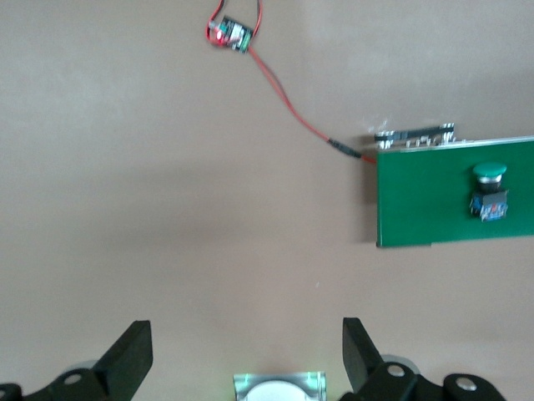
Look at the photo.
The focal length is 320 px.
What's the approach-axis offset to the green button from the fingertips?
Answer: 29.7 centimeters.
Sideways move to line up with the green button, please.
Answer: Right 32.1 centimeters.
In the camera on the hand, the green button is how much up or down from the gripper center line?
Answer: Up 8.6 centimeters.
